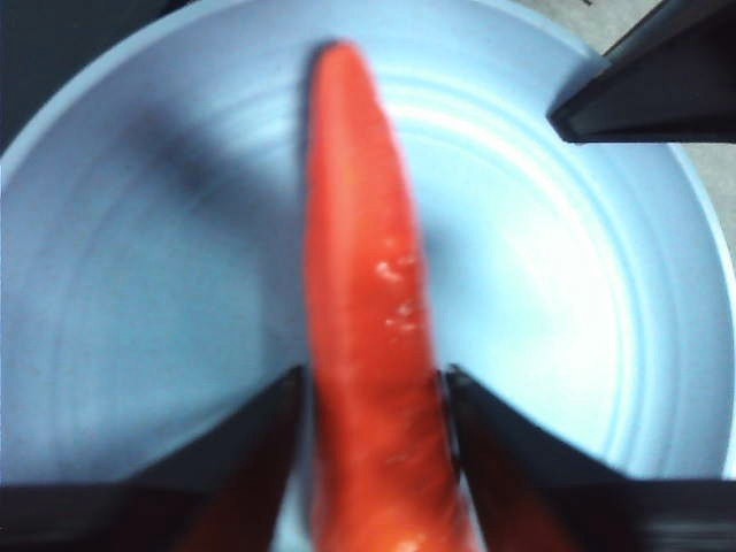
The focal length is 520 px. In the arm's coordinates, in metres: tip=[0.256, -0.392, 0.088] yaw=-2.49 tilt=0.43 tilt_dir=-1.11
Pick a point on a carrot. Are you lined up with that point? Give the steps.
Carrot: at (368, 300)
Going straight down, the gripper lands at: (376, 382)
Offset right in the picture ≈ -0.003 m
Offset up in the picture ≈ 0.020 m
Picture right, in the arm's axes = (cos(yaw), sin(yaw)) = (cos(-2.49), sin(-2.49)) = (-0.795, -0.606)
Picture up, in the arm's axes = (-sin(yaw), cos(yaw)) = (0.606, -0.795)
Move = offset right × picture right + offset up × picture up = -0.003 × (-0.795, -0.606) + 0.020 × (0.606, -0.795) = (0.015, -0.014) m
Goal = tip + move = (0.256, -0.392) + (0.015, -0.014) = (0.271, -0.406) m
Distance to move = √(0.015² + (-0.014)²) = 0.021 m
Lined up (within 0.02 m)? 0.021 ≥ 0.02, so no
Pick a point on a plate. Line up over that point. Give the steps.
Plate: at (138, 289)
Going straight down, the gripper lands at: (376, 382)
Offset right in the picture ≈ -0.061 m
Offset up in the picture ≈ 0.024 m
Picture right, in the arm's axes = (cos(yaw), sin(yaw)) = (cos(-2.49), sin(-2.49)) = (-0.795, -0.606)
Picture up, in the arm's axes = (-sin(yaw), cos(yaw)) = (0.606, -0.795)
Move = offset right × picture right + offset up × picture up = -0.061 × (-0.795, -0.606) + 0.024 × (0.606, -0.795) = (0.063, 0.018) m
Goal = tip + move = (0.256, -0.392) + (0.063, 0.018) = (0.319, -0.374) m
Distance to move = √(0.063² + 0.018²) = 0.066 m
Lined up already (within 0.02 m)? 0.066 ≥ 0.02, so no
